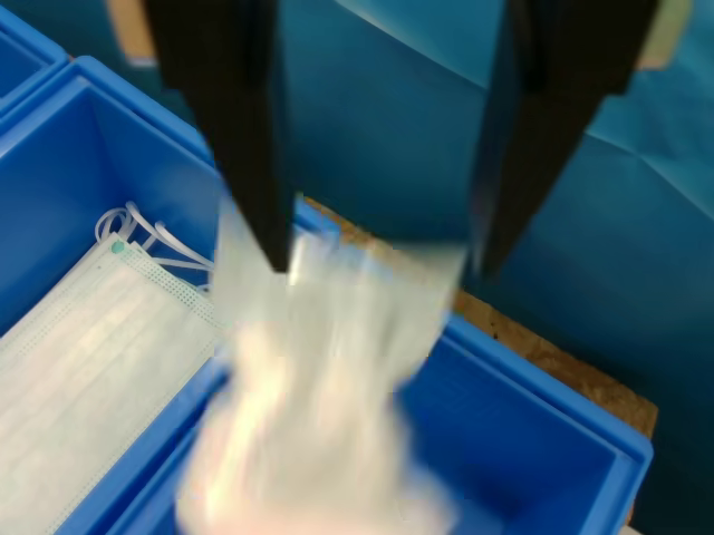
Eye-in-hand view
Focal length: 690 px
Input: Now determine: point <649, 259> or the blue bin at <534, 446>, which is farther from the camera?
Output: point <649, 259>
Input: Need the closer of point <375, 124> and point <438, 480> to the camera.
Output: point <438, 480>
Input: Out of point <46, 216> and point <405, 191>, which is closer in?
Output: point <46, 216>
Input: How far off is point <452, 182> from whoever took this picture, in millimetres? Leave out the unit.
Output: 454
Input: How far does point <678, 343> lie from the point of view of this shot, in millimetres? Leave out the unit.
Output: 456
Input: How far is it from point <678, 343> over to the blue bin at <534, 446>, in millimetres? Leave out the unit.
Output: 198
